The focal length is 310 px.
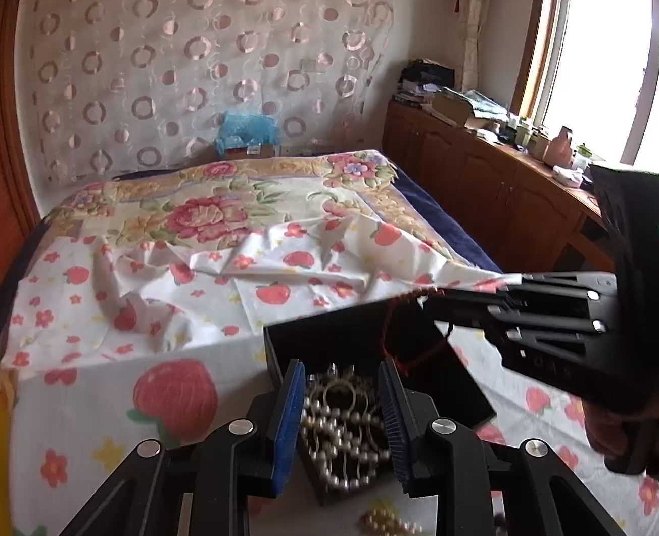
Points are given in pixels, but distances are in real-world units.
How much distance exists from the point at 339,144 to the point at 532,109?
1317 millimetres

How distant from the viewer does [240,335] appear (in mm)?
574

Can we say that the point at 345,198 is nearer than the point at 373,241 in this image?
No

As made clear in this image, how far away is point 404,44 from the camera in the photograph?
5.511ft

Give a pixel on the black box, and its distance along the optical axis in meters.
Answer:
(465, 392), 0.200 meters

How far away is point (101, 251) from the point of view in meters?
0.693

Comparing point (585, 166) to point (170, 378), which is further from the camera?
point (585, 166)

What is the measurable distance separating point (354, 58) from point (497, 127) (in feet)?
3.162

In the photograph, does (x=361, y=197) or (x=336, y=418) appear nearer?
(x=336, y=418)

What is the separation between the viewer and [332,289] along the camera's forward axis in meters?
0.716

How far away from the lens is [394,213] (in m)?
1.051

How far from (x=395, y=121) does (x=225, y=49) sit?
1212 millimetres

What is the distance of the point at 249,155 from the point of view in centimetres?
162.6

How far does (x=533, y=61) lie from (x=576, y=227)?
43.90 inches

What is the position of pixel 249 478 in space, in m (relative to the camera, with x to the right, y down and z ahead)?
(-0.021, 0.052, 0.063)

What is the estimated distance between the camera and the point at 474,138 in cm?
138.7

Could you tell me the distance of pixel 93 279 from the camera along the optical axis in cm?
63.2

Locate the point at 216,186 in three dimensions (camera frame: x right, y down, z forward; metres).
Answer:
(-0.422, -0.308, 1.079)
